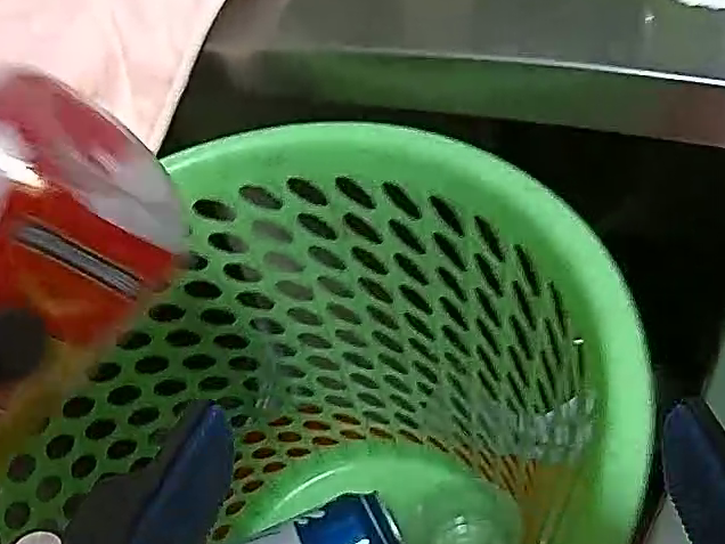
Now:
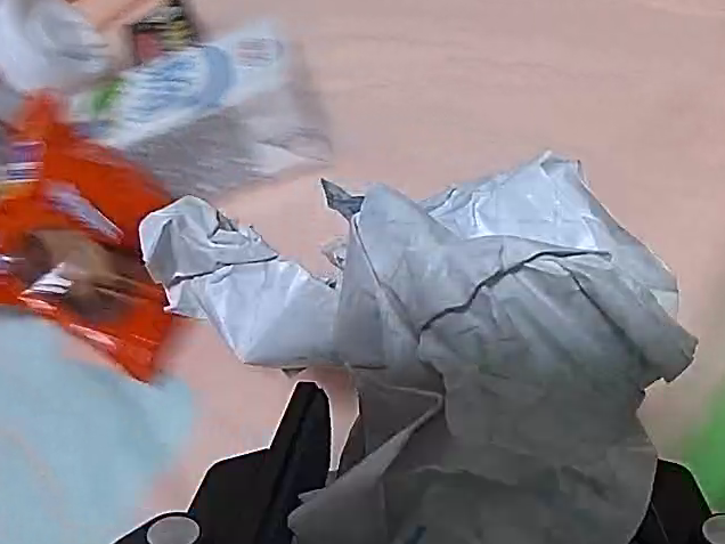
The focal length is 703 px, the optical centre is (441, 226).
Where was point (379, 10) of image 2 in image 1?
out of view
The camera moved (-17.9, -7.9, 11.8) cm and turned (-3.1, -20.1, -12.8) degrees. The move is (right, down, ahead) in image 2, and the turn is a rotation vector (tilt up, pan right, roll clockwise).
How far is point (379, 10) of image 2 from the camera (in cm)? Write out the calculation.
In image 1: out of view, so can't triangulate
Estimated depth ≈ 35.8 cm
